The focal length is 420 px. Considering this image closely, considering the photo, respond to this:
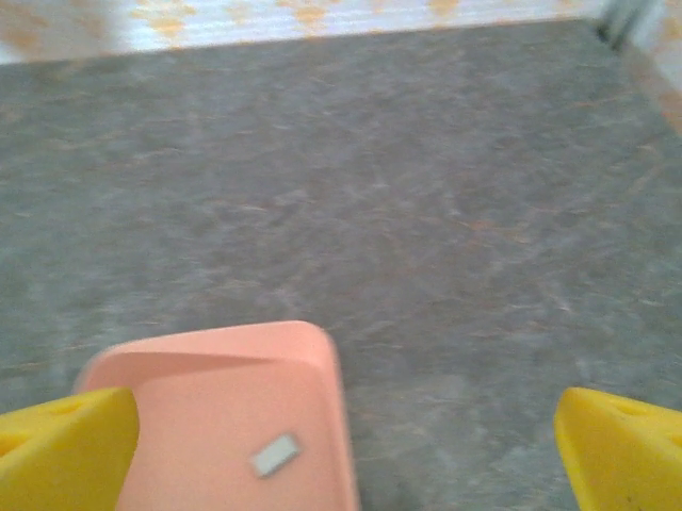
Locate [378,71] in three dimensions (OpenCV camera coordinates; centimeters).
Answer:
(3.3, -18.0, 41.3)

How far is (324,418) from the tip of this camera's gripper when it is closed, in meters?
0.158

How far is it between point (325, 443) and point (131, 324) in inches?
5.84

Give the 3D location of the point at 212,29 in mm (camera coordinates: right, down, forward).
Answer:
(-137, -230, 426)

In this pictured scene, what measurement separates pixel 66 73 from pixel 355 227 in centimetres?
34.1

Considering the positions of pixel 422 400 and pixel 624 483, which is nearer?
pixel 624 483

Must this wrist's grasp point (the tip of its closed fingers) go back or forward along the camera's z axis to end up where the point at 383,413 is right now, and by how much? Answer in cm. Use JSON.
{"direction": "forward", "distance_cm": 15.0}

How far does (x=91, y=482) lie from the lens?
0.078 m

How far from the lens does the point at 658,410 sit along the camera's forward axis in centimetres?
7.8

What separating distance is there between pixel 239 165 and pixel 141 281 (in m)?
0.122

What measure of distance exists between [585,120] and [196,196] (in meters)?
0.349

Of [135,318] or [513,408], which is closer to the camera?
[513,408]

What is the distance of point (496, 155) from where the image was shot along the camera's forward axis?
353 mm

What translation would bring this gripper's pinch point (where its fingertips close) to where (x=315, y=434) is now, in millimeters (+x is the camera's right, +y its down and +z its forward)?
(-17, 68, 141)

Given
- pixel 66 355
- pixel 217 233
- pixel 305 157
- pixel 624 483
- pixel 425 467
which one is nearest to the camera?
pixel 624 483

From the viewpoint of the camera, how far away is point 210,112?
38.1cm

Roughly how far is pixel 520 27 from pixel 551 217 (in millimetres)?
264

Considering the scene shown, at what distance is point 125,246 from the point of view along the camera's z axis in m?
0.304

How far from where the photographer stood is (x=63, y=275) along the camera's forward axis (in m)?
0.292

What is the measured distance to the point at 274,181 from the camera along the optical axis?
0.337 m

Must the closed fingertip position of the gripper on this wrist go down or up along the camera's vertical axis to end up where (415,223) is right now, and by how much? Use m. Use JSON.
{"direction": "up", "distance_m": 0.057}

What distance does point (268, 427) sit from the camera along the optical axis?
0.237m

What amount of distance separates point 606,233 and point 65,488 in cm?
34.7

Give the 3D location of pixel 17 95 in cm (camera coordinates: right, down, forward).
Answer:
(-31.2, -15.0, 39.4)

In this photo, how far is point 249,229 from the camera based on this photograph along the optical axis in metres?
0.313

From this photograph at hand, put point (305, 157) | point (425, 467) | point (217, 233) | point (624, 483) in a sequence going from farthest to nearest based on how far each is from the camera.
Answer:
1. point (305, 157)
2. point (217, 233)
3. point (425, 467)
4. point (624, 483)
